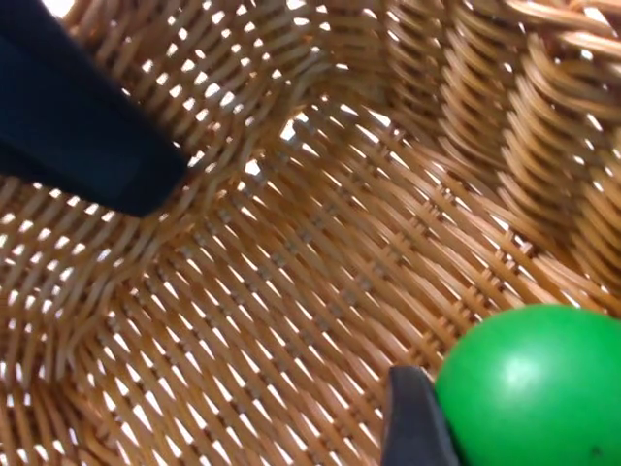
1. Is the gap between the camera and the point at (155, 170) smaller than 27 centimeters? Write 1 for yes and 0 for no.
1
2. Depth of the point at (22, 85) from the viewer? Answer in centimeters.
~13.5 centimeters.
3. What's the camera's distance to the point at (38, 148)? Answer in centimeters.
~14.2 centimeters.
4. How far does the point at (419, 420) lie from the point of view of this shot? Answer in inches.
~3.7 inches.
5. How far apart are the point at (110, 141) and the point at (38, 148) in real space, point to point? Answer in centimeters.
~1.7 centimeters.
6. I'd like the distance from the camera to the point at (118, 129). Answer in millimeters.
~150 millimeters.
